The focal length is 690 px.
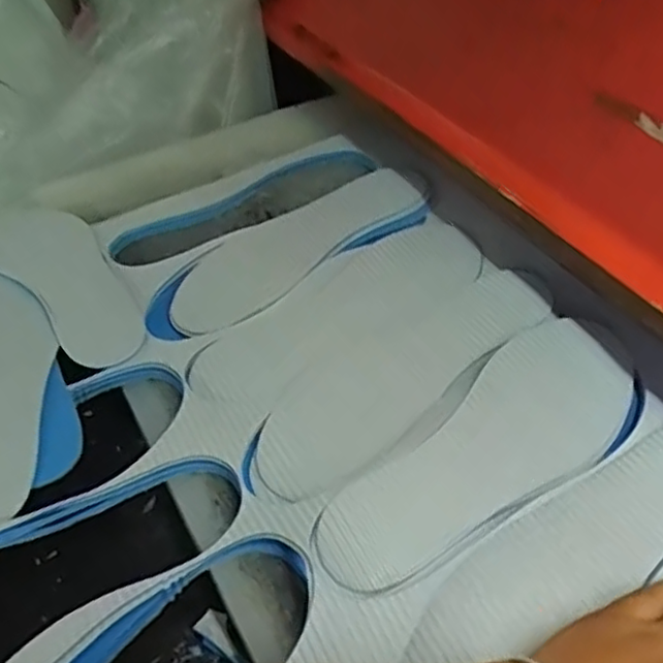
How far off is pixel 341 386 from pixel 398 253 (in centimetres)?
13.6

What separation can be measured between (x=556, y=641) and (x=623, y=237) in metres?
0.26

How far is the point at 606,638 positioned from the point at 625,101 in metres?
0.30

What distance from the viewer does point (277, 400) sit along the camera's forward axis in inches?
18.96

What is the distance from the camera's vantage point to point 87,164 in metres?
0.71

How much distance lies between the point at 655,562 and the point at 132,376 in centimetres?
36.5

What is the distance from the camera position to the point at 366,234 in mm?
577

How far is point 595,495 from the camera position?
0.42m

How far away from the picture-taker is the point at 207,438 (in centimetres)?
45.2

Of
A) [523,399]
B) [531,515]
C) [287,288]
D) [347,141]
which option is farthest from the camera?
[347,141]

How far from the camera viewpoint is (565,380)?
47.4 cm

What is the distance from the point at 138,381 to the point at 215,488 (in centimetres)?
11.2

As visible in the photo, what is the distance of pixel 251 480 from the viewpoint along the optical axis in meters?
0.44

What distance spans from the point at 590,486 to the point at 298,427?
191 millimetres

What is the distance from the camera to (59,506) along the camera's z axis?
412 mm

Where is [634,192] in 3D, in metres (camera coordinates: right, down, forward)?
(0.192, -0.088, 0.437)

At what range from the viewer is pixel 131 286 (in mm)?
631

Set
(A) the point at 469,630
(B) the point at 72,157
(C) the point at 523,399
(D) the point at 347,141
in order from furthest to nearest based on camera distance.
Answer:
(B) the point at 72,157, (D) the point at 347,141, (C) the point at 523,399, (A) the point at 469,630

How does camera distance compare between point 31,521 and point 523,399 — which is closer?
point 31,521

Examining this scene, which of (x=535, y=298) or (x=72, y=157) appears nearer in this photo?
(x=535, y=298)

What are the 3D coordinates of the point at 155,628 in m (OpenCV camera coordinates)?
(-0.104, 0.175, 0.406)

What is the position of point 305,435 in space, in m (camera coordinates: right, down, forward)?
(-0.018, 0.071, 0.474)
